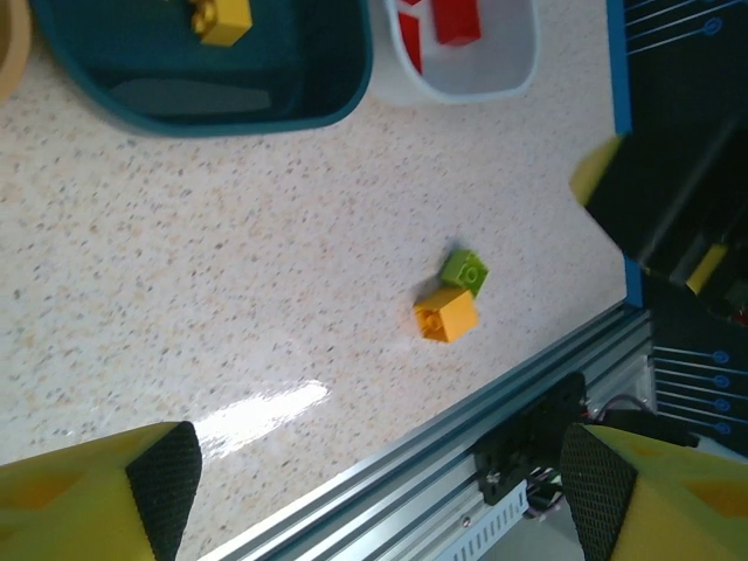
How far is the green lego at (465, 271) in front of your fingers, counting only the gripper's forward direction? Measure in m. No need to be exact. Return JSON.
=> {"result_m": 0.29}
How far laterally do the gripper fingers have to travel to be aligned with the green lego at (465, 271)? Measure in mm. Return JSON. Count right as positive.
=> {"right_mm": 73}
